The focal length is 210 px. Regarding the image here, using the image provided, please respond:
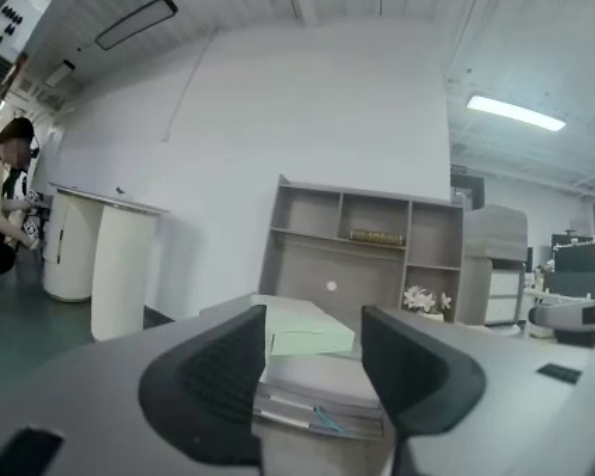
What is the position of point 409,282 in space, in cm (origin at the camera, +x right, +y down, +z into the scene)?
(52.4, 22.7, 93.4)

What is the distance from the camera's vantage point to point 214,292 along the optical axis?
46.85 inches

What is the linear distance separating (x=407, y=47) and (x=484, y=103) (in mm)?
923

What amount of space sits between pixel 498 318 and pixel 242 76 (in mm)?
2328

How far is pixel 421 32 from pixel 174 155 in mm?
2069

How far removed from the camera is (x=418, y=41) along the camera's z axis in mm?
969

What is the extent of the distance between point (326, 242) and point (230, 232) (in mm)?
541

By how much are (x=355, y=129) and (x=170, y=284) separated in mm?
1470

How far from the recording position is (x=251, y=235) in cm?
115.3

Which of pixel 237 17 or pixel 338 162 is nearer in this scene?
pixel 338 162

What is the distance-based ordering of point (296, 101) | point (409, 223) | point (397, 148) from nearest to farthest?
point (409, 223)
point (397, 148)
point (296, 101)

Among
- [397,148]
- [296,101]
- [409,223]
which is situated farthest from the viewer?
[296,101]

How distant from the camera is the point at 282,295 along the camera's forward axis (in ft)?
3.578

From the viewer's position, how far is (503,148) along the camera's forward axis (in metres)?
2.147

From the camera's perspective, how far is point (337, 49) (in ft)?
3.643

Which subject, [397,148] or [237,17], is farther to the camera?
[237,17]

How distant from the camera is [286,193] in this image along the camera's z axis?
1.053m

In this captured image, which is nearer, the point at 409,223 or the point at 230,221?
the point at 409,223

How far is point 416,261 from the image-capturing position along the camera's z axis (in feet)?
3.064

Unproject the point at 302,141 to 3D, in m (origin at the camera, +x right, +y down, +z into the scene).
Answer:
(0.023, -0.549, 1.120)

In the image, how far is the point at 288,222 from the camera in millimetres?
1102

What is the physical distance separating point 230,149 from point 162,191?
0.598 meters

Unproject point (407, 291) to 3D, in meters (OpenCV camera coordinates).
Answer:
(0.515, 0.266, 0.931)
